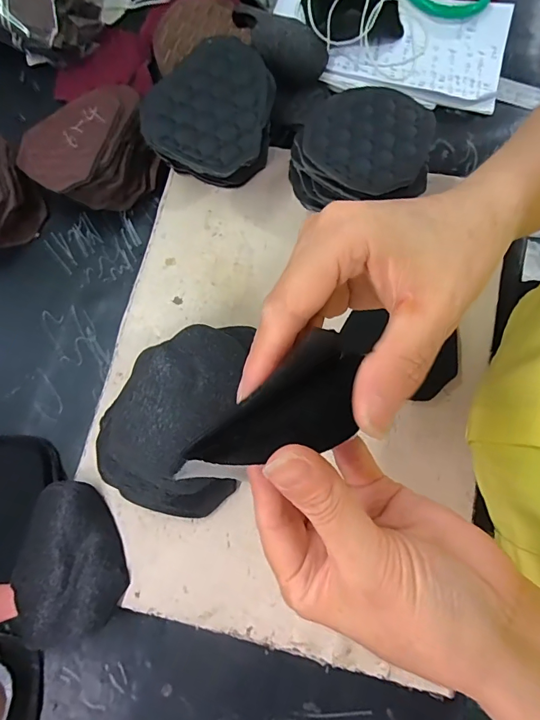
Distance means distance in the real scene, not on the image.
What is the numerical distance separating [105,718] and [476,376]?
371mm

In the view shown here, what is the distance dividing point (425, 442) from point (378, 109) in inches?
10.13

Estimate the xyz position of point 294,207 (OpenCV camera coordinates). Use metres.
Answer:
(0.021, -0.131, 0.364)

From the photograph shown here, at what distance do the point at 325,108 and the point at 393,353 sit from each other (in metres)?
0.268

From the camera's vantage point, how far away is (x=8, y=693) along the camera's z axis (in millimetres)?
291

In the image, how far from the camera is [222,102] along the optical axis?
329mm

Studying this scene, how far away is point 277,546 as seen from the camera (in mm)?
169

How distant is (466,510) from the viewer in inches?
12.11

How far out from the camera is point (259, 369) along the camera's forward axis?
0.157 m

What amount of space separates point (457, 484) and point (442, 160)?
29.5cm

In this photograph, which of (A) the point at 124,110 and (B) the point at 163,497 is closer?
(B) the point at 163,497

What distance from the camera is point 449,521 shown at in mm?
179

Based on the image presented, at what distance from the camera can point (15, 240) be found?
40.3 centimetres

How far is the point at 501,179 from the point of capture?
192 millimetres

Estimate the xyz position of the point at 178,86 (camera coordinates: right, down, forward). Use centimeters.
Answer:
(-7.2, -21.4, 33.1)

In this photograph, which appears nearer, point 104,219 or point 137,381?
point 137,381

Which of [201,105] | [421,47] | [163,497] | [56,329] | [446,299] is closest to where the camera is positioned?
[446,299]

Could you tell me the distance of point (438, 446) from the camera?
319mm

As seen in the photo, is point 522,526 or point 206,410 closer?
point 522,526

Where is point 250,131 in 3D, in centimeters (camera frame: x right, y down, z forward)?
(-1.5, -17.7, 32.8)

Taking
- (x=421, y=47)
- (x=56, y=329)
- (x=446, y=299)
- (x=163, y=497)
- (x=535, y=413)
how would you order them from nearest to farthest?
(x=446, y=299)
(x=535, y=413)
(x=163, y=497)
(x=56, y=329)
(x=421, y=47)

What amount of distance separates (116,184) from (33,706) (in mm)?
410

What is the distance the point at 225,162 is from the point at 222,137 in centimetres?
2.0
